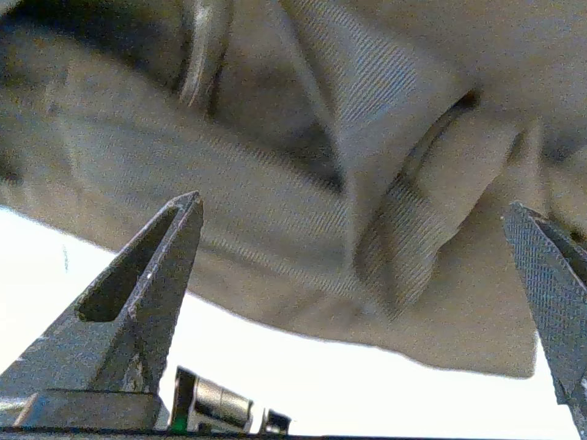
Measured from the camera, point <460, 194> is 16.1cm away.
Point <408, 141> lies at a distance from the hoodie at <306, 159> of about 8.0cm.
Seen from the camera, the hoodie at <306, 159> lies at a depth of 22.3cm.
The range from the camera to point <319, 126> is 22.2cm.
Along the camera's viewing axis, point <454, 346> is 20.9cm out.
